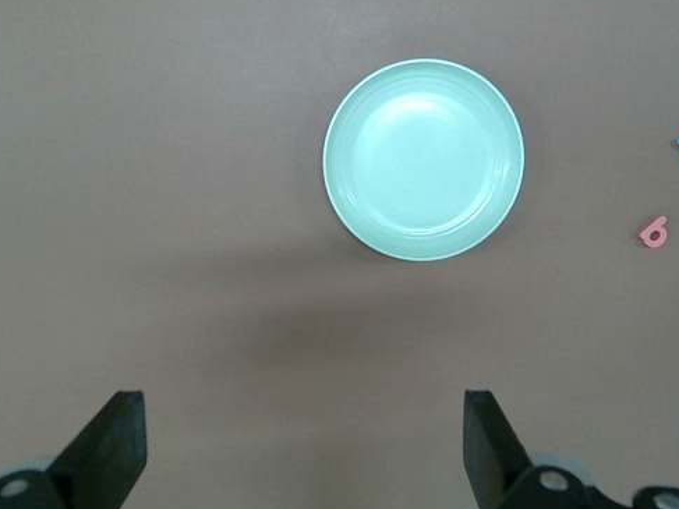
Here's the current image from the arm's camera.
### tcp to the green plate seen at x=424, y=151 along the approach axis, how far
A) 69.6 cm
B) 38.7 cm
B)

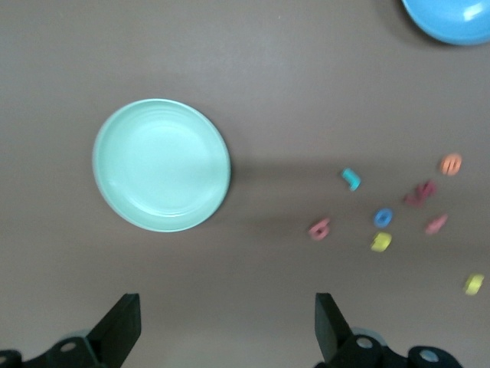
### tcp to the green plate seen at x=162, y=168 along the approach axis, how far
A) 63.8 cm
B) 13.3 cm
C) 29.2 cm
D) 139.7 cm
C)

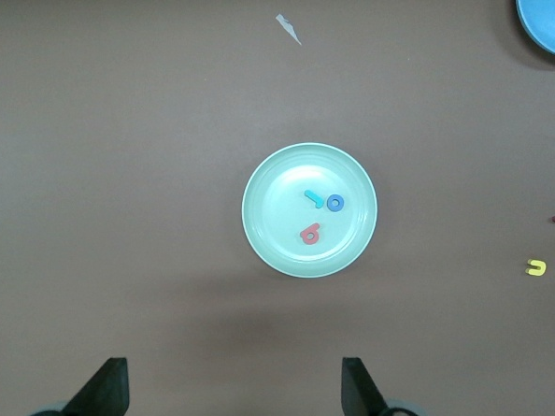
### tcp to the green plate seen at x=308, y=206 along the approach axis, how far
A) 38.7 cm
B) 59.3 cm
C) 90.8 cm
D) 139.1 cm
A)

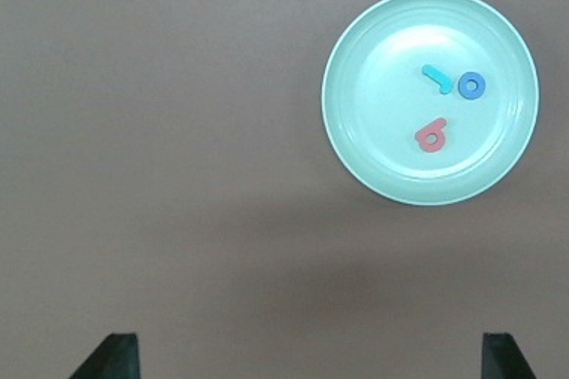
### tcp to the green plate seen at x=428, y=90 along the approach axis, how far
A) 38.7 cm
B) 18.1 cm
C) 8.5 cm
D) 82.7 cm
A)

